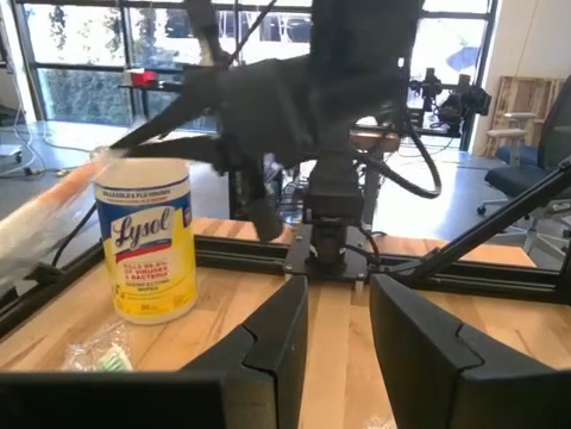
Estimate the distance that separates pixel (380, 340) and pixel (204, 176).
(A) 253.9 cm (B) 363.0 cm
B
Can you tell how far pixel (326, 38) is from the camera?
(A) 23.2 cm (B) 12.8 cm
A
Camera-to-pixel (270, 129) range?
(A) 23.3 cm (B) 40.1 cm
A
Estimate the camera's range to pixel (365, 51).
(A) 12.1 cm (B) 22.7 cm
B
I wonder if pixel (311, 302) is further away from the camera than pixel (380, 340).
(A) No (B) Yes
B
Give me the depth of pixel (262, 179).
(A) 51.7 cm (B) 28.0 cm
B
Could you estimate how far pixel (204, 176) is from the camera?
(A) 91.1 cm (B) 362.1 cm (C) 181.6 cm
B
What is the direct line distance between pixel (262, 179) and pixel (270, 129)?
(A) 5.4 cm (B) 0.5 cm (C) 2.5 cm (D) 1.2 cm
A
